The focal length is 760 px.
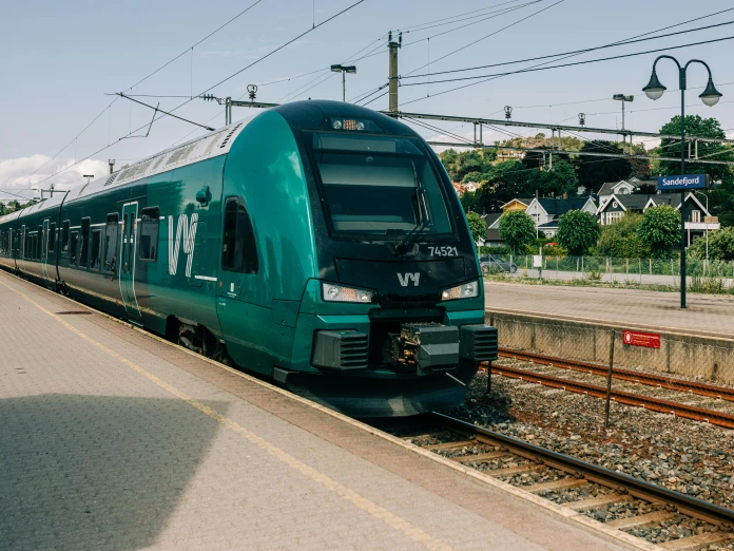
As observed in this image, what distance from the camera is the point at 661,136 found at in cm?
2997

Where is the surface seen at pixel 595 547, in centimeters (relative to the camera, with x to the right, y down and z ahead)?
(148, 176, 490)

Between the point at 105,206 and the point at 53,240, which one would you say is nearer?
the point at 105,206

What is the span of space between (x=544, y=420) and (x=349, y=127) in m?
4.66

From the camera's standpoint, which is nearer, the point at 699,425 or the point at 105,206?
the point at 699,425

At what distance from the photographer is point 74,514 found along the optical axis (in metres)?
5.33

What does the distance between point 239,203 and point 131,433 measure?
10.1 feet

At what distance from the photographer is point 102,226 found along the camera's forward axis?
55.9ft

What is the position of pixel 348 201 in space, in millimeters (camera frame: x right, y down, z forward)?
(-203, -822, 8428)

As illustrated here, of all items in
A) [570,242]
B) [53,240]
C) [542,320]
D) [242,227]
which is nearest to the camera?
[242,227]

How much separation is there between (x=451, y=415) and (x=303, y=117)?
443cm

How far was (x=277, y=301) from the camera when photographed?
328 inches

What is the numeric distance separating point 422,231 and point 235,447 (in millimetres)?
3186

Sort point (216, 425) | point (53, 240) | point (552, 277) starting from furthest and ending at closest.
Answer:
1. point (552, 277)
2. point (53, 240)
3. point (216, 425)

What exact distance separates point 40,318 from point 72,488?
13629 mm

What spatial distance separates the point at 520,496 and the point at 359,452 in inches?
63.8

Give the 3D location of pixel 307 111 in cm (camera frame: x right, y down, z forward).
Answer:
(-71, -195, 906)

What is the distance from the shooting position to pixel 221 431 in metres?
7.48

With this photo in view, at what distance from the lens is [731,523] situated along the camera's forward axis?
6067 mm

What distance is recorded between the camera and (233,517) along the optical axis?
5.25 metres

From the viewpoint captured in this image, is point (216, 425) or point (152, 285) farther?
point (152, 285)

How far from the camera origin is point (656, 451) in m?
8.73

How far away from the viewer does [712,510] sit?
6.20m
